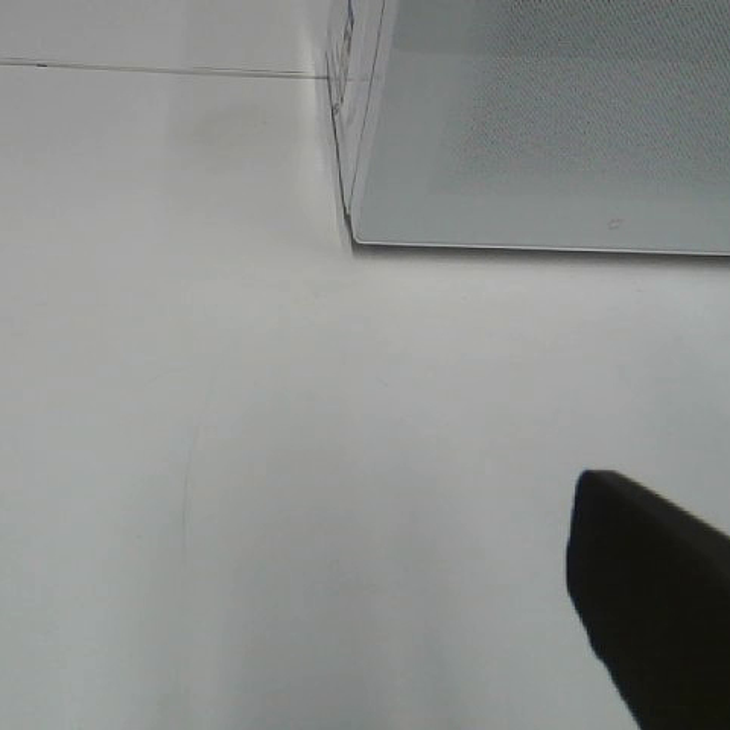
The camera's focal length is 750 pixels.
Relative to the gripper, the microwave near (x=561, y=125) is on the right.
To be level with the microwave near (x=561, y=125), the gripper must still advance 0.36 m.
